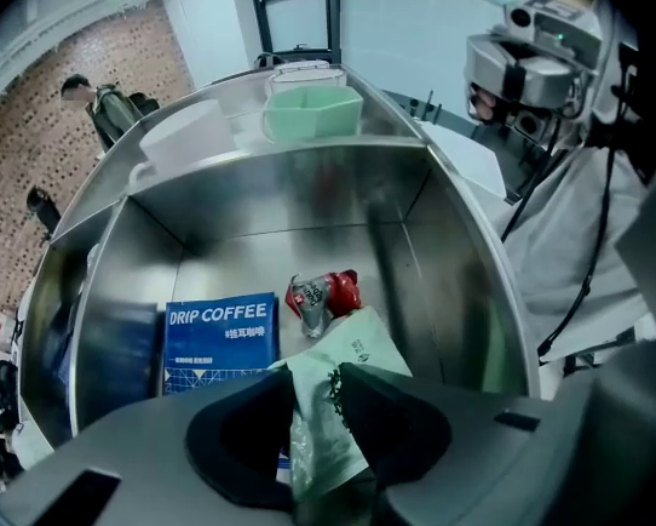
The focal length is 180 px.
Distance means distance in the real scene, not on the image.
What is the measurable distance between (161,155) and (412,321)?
0.243 meters

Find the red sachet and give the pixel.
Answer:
(326, 296)

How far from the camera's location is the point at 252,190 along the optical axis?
0.394 feet

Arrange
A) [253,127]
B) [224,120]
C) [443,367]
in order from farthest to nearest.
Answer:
[253,127], [224,120], [443,367]

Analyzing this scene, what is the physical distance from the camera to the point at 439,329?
0.114m

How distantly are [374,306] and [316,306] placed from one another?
4.7 centimetres

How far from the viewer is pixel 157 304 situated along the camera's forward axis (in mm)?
118

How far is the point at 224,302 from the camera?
0.409 ft

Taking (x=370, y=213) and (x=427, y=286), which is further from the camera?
(x=370, y=213)

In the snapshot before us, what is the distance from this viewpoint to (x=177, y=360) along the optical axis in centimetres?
10.2

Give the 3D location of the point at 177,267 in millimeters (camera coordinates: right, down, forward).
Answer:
(-149, 2, 147)

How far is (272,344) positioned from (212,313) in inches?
2.15

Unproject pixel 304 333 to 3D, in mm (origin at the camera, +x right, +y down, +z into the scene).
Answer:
(-16, 50, 122)

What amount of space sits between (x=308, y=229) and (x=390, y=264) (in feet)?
0.257

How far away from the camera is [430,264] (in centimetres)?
12.6

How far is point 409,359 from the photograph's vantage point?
0.115 m

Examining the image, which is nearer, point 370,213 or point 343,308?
point 343,308

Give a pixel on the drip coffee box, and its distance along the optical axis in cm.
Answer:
[218,339], 11.1 cm

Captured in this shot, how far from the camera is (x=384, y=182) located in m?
0.126
